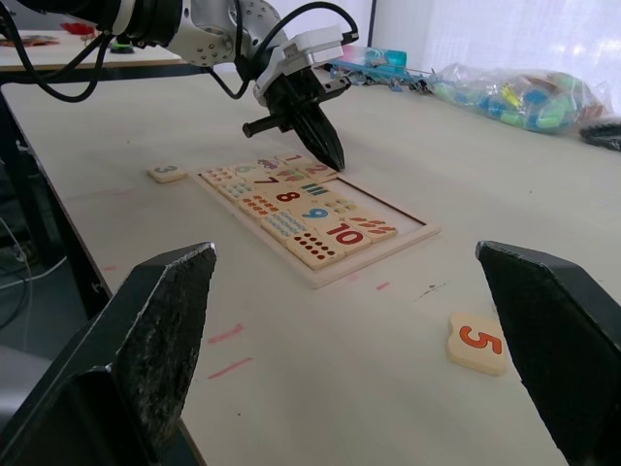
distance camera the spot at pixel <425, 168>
~0.42 meters
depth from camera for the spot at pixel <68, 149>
~0.41 meters
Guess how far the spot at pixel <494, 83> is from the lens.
~0.64 meters
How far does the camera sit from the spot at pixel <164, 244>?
~0.27 meters
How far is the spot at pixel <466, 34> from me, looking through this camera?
~0.88 meters
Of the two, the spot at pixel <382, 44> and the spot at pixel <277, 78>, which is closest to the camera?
The spot at pixel <277, 78>
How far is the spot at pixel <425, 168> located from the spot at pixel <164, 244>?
~0.28 meters
